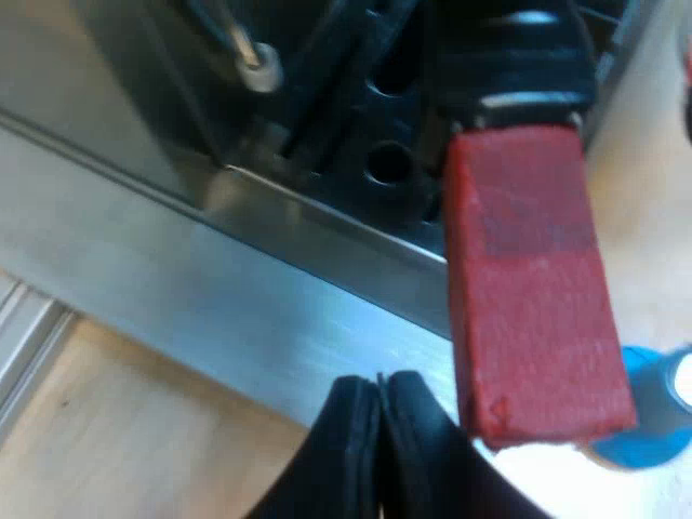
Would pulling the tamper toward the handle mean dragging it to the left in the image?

yes

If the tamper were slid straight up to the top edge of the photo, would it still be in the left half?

no

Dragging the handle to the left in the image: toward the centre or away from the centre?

toward the centre

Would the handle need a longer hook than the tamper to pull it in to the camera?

no

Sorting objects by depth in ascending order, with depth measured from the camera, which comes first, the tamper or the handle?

the handle

